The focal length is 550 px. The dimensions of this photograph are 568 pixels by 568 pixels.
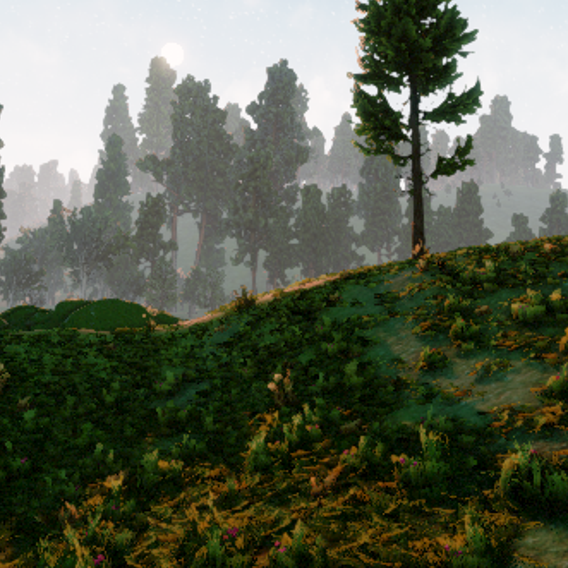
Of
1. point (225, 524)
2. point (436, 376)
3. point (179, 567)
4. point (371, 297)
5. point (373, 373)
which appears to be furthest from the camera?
point (371, 297)

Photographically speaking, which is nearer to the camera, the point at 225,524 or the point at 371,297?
the point at 225,524

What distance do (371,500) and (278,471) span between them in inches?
81.1

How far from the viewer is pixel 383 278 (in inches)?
655

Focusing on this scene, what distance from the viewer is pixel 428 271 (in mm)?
15641

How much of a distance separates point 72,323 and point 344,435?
15.6 metres

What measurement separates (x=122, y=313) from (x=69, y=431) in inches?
476

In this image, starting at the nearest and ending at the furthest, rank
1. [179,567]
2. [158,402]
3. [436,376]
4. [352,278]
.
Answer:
[179,567] → [436,376] → [158,402] → [352,278]

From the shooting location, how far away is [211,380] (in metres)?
14.5

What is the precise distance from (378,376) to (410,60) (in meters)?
12.7

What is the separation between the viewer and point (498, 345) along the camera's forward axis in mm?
10553

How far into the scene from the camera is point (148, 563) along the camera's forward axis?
5.69 meters

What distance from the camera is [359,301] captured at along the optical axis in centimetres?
1569

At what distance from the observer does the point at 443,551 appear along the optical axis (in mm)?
4639

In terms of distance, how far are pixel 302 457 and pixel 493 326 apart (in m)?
5.35

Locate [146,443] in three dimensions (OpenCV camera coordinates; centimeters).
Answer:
(-247, 279, 1072)

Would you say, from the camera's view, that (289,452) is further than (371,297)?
No

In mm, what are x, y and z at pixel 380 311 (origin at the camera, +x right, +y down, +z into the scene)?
(2531, 616, 14562)

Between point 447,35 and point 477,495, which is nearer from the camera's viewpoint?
point 477,495

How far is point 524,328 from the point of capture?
1095cm

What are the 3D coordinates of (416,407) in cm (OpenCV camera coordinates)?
(215, 191, 926)

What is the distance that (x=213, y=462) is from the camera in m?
8.97

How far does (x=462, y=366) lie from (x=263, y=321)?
303 inches
